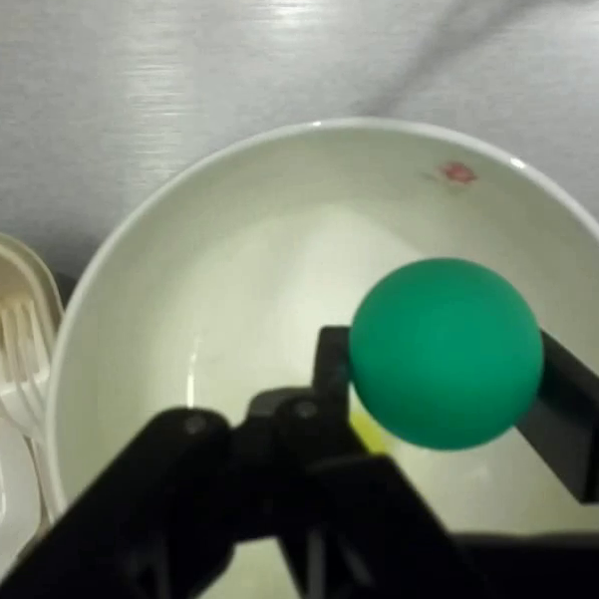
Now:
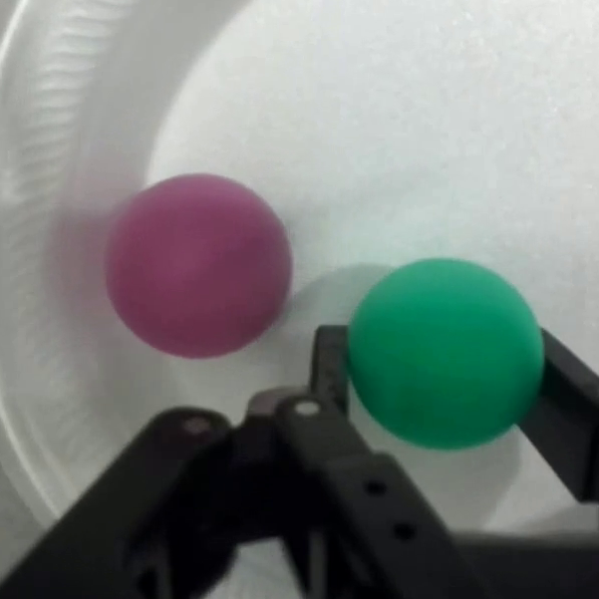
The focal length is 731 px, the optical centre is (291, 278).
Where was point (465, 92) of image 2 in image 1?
out of view
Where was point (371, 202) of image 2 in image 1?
out of view
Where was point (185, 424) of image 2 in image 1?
on the gripper
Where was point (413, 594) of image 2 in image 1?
on the gripper
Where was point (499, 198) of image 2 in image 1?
out of view
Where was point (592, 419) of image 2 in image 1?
on the gripper
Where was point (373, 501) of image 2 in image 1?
on the gripper
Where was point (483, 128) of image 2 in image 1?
out of view
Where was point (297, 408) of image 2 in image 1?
on the gripper
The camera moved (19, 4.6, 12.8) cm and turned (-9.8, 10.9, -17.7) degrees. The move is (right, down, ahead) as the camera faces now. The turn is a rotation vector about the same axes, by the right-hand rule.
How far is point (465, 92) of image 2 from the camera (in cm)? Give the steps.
Match in image 1: out of view, so can't triangulate
Depth ≈ 17.3 cm
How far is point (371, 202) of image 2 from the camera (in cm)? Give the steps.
Match in image 1: out of view, so can't triangulate
Depth ≈ 17.9 cm
